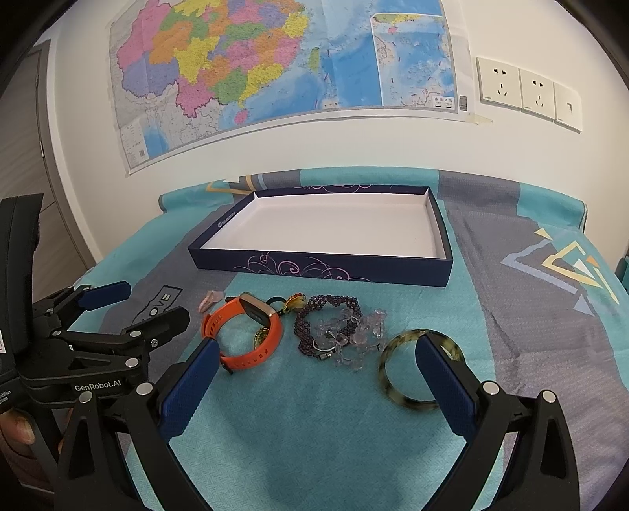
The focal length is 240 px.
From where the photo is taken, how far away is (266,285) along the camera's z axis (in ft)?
0.80

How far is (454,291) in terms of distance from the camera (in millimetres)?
195

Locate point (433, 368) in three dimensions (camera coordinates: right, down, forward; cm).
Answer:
(5.0, 4.1, 8.9)

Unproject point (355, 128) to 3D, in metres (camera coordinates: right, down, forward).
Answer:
(0.069, -0.251, 0.367)

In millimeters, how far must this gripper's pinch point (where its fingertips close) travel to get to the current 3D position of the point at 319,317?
71

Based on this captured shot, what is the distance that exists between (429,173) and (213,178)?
46.5cm

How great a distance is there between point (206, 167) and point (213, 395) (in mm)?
517

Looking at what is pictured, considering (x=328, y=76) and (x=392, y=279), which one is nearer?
(x=392, y=279)

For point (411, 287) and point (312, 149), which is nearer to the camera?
point (411, 287)

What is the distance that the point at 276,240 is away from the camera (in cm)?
30.9

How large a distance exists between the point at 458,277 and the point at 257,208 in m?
0.34

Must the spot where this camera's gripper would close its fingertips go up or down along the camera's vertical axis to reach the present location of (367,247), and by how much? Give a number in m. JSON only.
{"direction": "up", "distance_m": 0.063}

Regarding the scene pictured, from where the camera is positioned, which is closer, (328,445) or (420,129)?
(328,445)

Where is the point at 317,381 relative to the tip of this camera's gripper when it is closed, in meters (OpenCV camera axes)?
(-0.001, 0.039, 0.024)

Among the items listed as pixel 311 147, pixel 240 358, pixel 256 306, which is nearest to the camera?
pixel 240 358

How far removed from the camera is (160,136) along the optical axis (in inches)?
18.42

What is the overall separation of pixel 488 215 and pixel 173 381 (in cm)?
39.3

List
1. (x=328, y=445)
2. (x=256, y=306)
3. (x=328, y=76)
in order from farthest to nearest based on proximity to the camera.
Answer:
(x=328, y=76)
(x=256, y=306)
(x=328, y=445)

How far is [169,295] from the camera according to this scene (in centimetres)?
25.2

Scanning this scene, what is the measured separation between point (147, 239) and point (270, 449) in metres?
0.47

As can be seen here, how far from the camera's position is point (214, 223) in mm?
319

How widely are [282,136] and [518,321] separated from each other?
1.528ft

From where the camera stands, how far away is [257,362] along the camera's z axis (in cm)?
16.4

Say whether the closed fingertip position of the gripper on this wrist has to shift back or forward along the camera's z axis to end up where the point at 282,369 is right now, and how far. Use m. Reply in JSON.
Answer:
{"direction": "forward", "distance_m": 0.035}

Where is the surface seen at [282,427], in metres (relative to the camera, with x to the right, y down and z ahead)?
(-0.021, 0.098, 0.128)

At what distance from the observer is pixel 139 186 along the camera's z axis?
0.59 meters

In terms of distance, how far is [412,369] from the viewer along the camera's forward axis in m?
0.15
